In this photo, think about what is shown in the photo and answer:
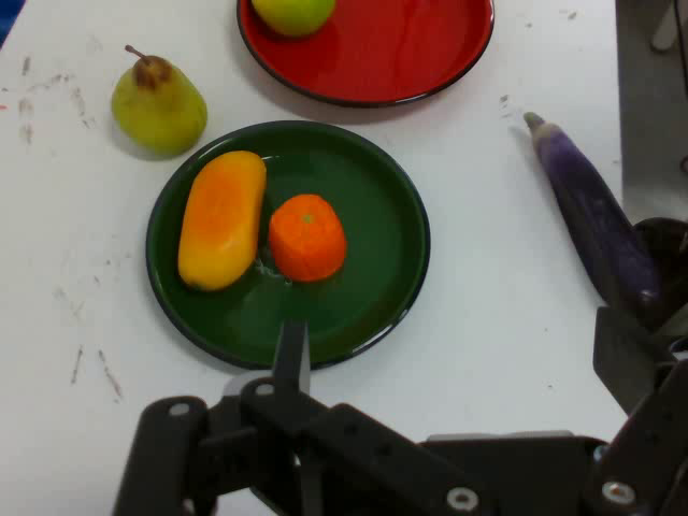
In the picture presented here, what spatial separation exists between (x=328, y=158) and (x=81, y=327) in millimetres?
244

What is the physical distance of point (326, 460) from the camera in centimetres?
11.1

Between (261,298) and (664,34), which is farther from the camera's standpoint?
(664,34)

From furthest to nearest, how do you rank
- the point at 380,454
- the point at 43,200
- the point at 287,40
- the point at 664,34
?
the point at 664,34 > the point at 287,40 > the point at 43,200 > the point at 380,454

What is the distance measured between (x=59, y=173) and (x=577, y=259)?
44.7 centimetres

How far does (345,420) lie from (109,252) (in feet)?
1.530

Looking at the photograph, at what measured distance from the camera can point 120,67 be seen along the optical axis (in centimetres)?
62.3

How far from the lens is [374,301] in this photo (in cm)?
51.2

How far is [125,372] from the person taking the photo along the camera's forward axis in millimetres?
494

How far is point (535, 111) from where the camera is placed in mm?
607

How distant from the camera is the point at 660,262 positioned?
0.500 m

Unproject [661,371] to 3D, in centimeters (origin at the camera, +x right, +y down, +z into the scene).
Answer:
(7.0, 2.5, 14.6)

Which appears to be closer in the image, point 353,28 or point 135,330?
point 135,330

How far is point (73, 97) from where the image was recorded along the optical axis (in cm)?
60.7

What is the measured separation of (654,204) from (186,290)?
49.89 inches

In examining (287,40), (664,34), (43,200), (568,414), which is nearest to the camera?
(568,414)

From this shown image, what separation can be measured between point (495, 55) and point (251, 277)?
0.327 m

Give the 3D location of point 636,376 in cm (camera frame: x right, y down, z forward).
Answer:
(7.0, 2.9, 15.8)

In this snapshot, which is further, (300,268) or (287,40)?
(287,40)

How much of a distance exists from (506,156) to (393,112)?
110mm

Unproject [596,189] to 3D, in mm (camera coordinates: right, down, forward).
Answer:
(201, -54, 524)

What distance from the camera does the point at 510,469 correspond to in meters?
0.108

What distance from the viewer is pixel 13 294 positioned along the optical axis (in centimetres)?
52.2
